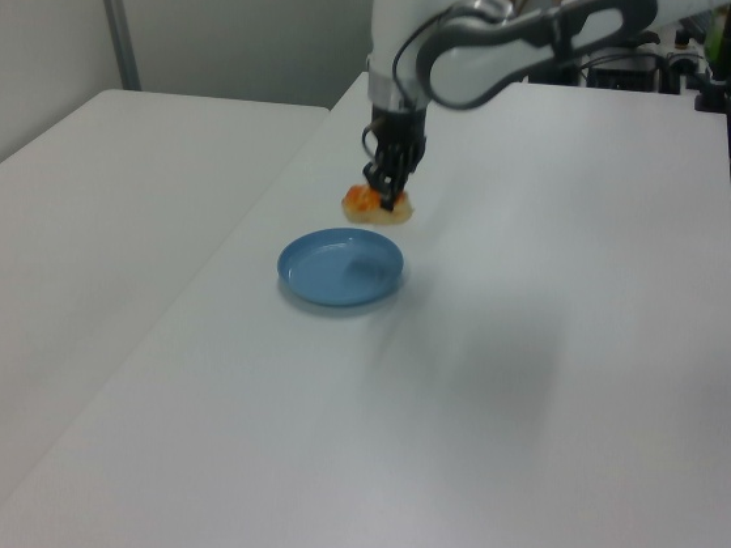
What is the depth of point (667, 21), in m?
0.852
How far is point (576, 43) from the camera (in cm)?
85.0
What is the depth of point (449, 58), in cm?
88.2
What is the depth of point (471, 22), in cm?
89.1
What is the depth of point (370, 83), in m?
1.047
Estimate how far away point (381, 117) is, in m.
1.066
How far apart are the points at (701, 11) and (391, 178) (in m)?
0.438
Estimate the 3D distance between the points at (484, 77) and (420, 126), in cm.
19.6
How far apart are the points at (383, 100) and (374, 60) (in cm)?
5.1
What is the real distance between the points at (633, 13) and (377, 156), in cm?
38.2
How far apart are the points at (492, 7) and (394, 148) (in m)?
0.236
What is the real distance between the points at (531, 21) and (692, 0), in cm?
16.4
